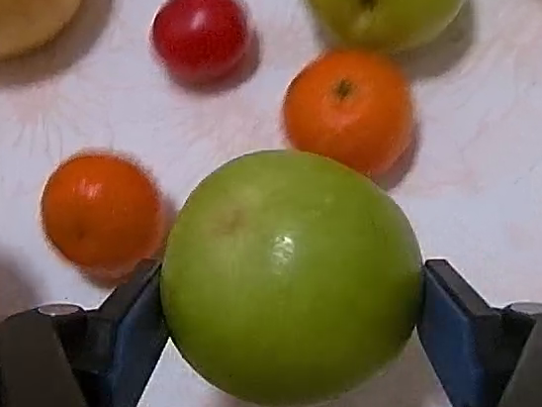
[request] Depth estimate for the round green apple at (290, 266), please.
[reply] approx. 11cm
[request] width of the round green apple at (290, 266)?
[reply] approx. 4cm
